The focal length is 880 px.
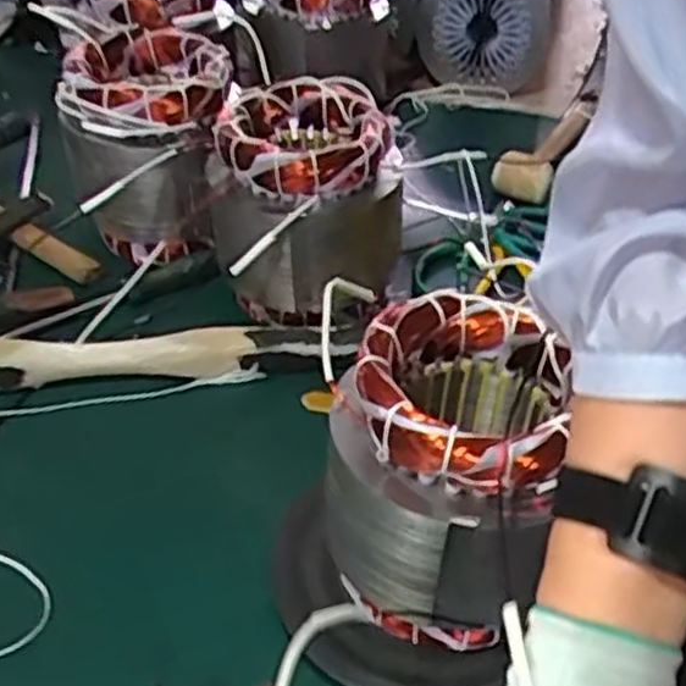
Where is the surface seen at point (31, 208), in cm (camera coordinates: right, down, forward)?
(-28.3, -12.1, 85.0)

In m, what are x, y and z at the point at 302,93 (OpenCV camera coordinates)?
(-0.031, -0.200, 0.739)

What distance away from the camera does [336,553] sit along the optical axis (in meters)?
0.519

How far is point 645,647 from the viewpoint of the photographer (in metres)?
0.313

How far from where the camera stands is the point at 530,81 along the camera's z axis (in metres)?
1.122

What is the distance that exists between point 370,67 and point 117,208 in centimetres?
36.9

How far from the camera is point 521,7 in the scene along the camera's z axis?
42.49 inches

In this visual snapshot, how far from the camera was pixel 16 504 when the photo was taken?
1.980 ft

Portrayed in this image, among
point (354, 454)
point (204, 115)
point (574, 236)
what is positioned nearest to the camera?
point (574, 236)

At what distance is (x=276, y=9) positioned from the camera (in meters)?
0.957

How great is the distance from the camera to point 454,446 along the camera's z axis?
40.9 centimetres

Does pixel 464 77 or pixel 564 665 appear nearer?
pixel 564 665

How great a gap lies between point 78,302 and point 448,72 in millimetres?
554

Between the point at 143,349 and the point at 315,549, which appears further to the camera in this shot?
the point at 143,349

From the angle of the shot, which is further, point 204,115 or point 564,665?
point 204,115

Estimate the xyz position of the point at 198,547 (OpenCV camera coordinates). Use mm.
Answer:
(-94, 134, 578)

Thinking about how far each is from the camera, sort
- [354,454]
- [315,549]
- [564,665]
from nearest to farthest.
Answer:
1. [564,665]
2. [354,454]
3. [315,549]

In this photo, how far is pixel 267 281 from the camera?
704mm

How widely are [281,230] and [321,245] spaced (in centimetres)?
4.4

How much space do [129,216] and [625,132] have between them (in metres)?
0.556

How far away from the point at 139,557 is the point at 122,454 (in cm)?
9.8

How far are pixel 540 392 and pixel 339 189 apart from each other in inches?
10.24

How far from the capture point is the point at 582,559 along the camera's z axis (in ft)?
1.046
